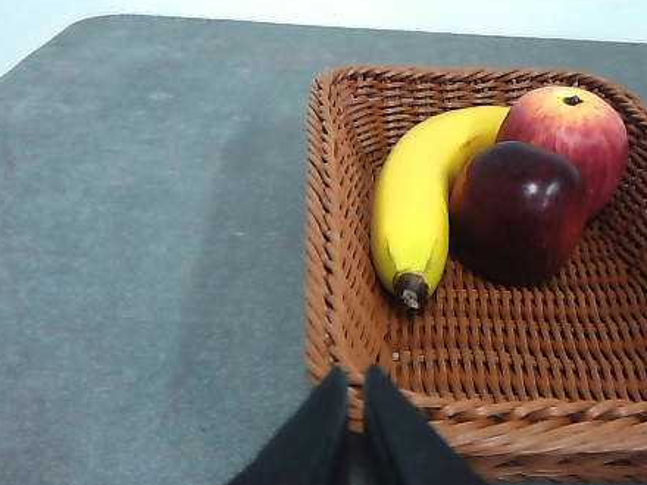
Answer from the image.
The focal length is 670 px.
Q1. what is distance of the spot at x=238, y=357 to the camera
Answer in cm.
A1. 29.4 cm

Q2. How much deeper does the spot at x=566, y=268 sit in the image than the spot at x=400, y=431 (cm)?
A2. 24.0 cm

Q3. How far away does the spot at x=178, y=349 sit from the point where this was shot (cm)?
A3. 29.8 cm

